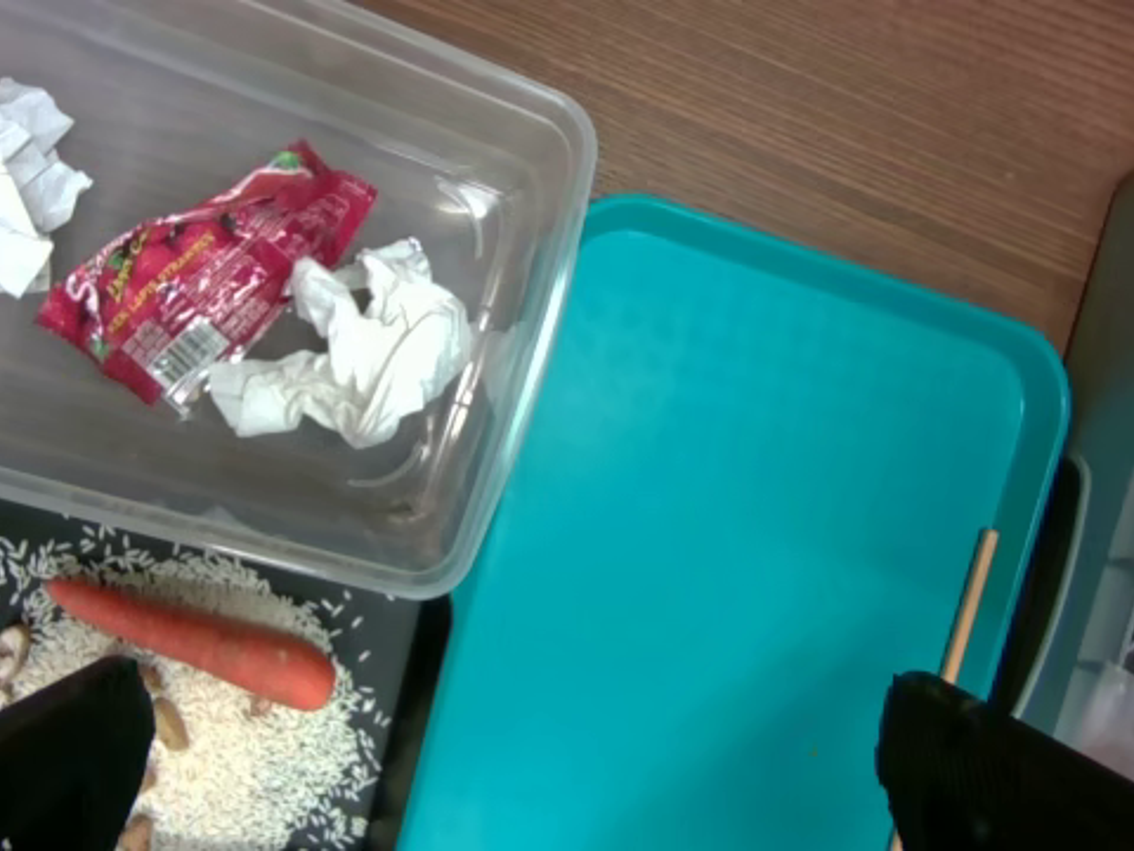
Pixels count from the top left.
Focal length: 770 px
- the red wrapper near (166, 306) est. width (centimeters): 5.8
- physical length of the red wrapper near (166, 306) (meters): 0.124
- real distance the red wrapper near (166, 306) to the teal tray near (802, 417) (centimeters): 31.0
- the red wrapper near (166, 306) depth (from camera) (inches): 12.7
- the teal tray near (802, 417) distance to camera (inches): 15.8
